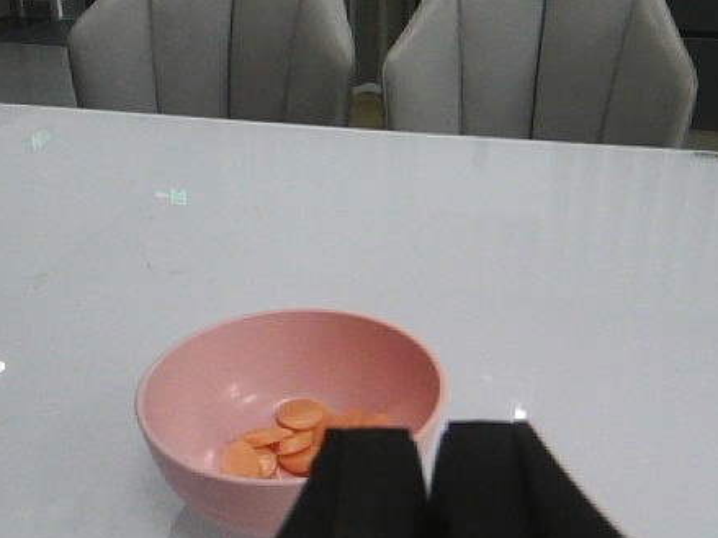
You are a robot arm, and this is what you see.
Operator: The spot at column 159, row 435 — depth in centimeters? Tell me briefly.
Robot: That's 35.5 centimeters.
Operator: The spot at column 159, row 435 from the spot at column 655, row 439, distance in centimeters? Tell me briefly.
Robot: Best guess: 25.2 centimeters.
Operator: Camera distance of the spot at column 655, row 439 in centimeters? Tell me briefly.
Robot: Maybe 42.0 centimeters.
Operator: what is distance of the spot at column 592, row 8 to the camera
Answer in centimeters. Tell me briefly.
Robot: It's 124.2 centimeters away.
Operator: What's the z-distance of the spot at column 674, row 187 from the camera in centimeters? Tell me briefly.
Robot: 76.5 centimeters from the camera.
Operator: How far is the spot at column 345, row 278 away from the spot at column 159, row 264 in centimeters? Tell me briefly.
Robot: About 13.9 centimeters apart.
